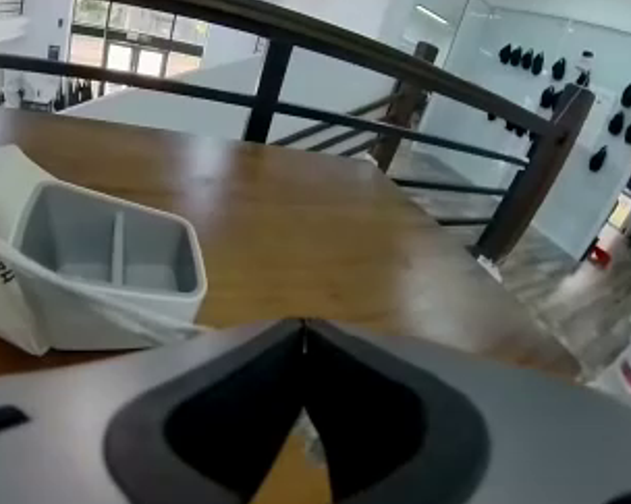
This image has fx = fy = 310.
Prompt: How much further from the camera does the surface at <573, 268> appear to be than the surface at <223, 173>? Tell me briefly.
Response: About 2.25m further away.

Prompt: Measure the surface at <362, 50> to the surface at <544, 235>, straight line. Tell me briefly.
Response: approx 3.50m

Prompt: What's the depth of the surface at <216, 50> in this frame? Tell me briefly.
Response: I'd estimate 6.22m.

Prompt: What's the distance from my viewpoint to the surface at <474, 150>? Tell me briefly.
Response: That's 1.14m.

Prompt: So how far away from us is the surface at <362, 50> in this picture? Tell me briefly.
Response: Roughly 0.67m.

Prompt: Distance of the surface at <544, 235> from the lens? Tell me briefly.
Response: About 3.14m.

Prompt: i need the depth for the surface at <542, 254>
Tell me briefly.
Response: Close to 2.72m.

